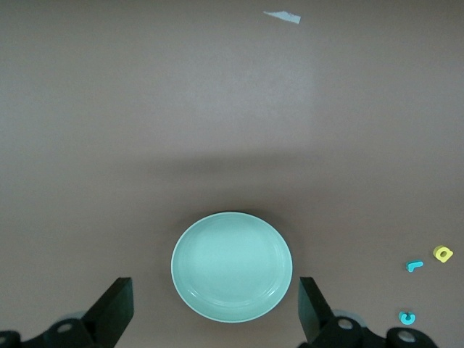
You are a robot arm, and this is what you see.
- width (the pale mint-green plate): 19.7 cm
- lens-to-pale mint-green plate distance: 47.8 cm
